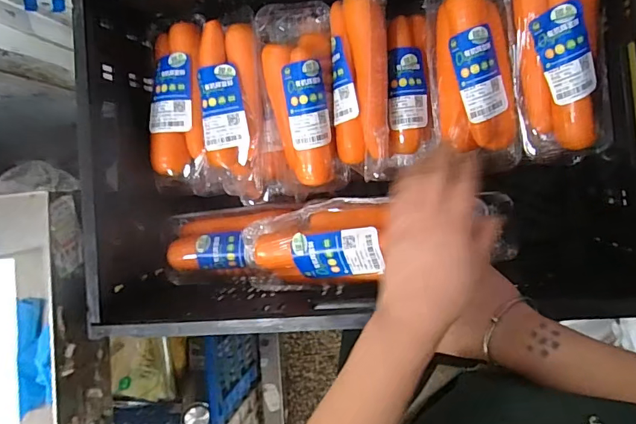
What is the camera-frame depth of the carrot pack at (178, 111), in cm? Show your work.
Edges: (175, 22), (177, 181)
Physical size parallel to the image plane ~ 21.0 cm
Size in the image = sqrt((177 - 175)**2 + (181 - 22)**2) = 159 px
Focal length ~ 450 px
Distance from the camera = focal length * physical size / size in the image = 450 * 21.0 / 159 = 59.4 cm
